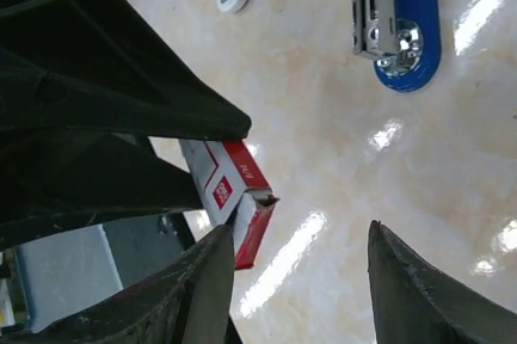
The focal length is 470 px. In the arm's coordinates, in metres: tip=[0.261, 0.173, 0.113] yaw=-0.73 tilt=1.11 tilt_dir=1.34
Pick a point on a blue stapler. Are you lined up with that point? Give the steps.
Blue stapler: at (398, 30)
Spot straight below the gripper: (454, 219)
Gap right in the image ≈ -0.021 m
Gap up in the image ≈ 0.093 m
Image right, in the arm's axes = (cos(yaw), sin(yaw)) = (cos(-0.73), sin(-0.73)) = (0.745, -0.667)
Image up, in the arm's axes = (-sin(yaw), cos(yaw)) = (0.667, 0.745)
Move = gap right · image right + gap up · image up = -0.021 · (0.745, -0.667) + 0.093 · (0.667, 0.745) = (0.046, 0.083) m
Target = tip + move = (0.261, 0.173) + (0.046, 0.083) = (0.307, 0.256) m
Distance to move = √(0.046² + 0.083²) = 0.095 m
Lined up (within 0.02 m)? 0.095 ≥ 0.02, so no
